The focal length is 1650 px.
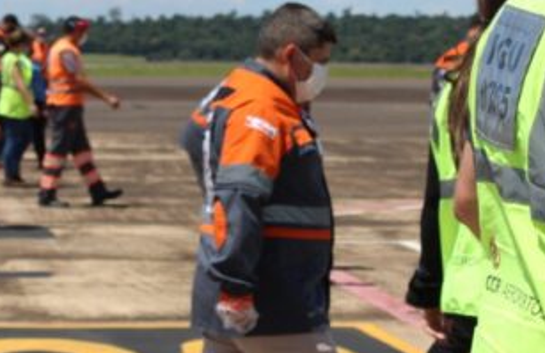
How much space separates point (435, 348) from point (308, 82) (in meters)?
1.64

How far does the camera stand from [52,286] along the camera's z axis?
11822mm

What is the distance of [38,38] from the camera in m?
20.6

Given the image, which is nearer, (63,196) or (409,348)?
(409,348)

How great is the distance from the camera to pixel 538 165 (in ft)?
9.72

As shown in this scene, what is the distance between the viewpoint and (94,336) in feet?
32.5

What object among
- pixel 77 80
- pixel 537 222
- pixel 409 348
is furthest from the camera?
pixel 77 80

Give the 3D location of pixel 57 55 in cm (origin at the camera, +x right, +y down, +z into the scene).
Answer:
(-226, -127, 1728)

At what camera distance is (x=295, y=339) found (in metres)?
5.71

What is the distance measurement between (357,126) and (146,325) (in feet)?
78.2

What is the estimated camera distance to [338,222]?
16358 mm

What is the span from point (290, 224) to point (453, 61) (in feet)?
5.50

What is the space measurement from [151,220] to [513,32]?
520 inches

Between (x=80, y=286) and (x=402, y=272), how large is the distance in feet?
8.58

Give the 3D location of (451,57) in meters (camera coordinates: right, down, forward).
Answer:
(0.77, -0.51, 7.14)

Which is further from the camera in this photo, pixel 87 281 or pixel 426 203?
pixel 87 281

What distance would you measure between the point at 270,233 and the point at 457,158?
27.9 inches

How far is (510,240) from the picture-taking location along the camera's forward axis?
315cm

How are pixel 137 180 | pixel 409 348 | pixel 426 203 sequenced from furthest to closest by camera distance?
pixel 137 180 > pixel 409 348 > pixel 426 203

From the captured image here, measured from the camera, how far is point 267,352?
5.71 metres

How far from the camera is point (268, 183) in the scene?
5.56 m

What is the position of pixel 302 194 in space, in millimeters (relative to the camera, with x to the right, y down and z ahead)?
(104, 61, 5732)
